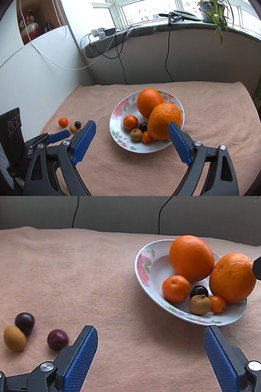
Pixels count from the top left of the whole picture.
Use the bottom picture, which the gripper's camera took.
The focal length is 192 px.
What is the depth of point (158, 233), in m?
0.56
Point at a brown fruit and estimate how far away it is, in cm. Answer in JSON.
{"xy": [199, 304], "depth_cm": 23.5}
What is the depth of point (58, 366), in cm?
7.3
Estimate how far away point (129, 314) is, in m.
0.24
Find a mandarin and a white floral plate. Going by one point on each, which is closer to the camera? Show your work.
Mandarin: pixel (176, 289), depth: about 24.3 cm
White floral plate: pixel (145, 270), depth: about 27.0 cm
Depths: 24.3 < 27.0
Answer: mandarin
